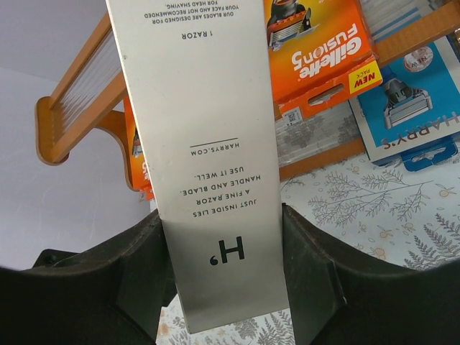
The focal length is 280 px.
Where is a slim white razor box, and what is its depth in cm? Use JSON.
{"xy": [194, 57], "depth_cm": 10.4}
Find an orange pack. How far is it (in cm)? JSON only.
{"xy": [323, 64], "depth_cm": 25.4}
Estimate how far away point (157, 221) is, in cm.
11.8
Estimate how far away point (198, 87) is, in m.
0.106
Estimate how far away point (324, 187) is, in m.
0.438
